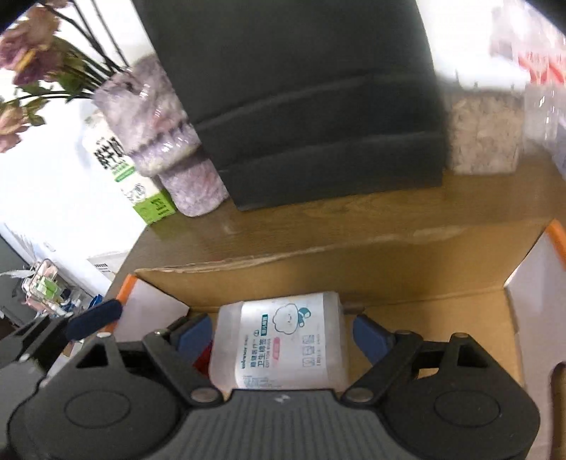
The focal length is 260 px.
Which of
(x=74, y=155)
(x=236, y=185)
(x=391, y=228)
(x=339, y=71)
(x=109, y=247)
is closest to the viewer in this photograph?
(x=339, y=71)

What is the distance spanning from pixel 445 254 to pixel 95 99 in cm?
40.0

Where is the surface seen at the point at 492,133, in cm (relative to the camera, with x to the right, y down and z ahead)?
(21.1, -12.3, 18.3)

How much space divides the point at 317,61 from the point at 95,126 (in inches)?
13.56

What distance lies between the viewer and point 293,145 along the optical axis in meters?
0.256

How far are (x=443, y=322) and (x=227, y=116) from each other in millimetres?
271

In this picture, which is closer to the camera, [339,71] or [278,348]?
[278,348]

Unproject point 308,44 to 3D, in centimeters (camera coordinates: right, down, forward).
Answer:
(2.0, -17.9, 16.9)

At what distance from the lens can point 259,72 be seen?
0.656ft

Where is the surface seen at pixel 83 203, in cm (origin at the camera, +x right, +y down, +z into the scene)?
(-61.8, -16.0, 62.6)

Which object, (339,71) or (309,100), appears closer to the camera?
(339,71)

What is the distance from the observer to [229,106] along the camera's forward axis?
0.768 feet

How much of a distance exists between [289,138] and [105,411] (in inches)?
10.42

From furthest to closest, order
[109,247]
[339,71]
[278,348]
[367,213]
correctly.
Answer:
[109,247] → [367,213] → [339,71] → [278,348]

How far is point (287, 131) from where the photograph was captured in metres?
0.245

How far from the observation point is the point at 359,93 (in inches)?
7.69

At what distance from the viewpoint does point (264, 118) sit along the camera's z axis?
0.238 meters

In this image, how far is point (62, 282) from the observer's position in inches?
47.56

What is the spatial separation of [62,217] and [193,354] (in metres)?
1.031

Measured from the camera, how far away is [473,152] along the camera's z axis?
0.209 metres

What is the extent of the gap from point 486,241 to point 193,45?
0.289 meters

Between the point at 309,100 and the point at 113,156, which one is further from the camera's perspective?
the point at 113,156

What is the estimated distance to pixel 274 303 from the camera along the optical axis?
16.9 centimetres
